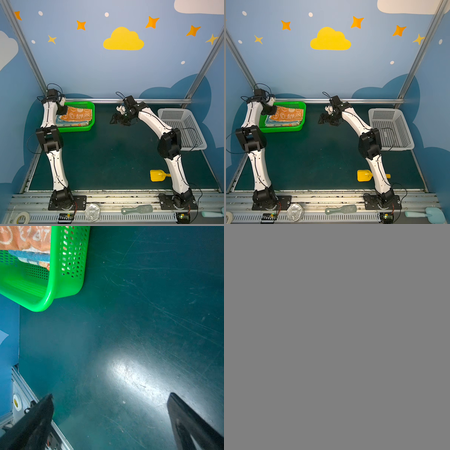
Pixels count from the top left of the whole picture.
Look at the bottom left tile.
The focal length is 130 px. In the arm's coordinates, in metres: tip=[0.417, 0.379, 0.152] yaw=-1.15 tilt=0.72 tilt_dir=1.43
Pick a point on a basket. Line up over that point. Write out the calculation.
Basket: pixel (47, 295)
Going straight down, the gripper lands at: (155, 357)
Gap right in the image ≈ -0.136 m
Gap up in the image ≈ 0.091 m
Image right, in the arm's axes = (cos(yaw), sin(yaw)) = (cos(-1.15), sin(-1.15)) = (0.408, -0.913)
Image up, in the arm's axes = (-sin(yaw), cos(yaw)) = (0.913, 0.408)
Move = gap right · image right + gap up · image up = -0.136 · (0.408, -0.913) + 0.091 · (0.913, 0.408) = (0.028, 0.161) m
Target = tip + move = (0.417, 0.379) + (0.028, 0.161) = (0.445, 0.540) m
Distance to move = √(0.028² + 0.161²) = 0.163 m
Lined up already (within 0.02 m)? 0.163 ≥ 0.02, so no
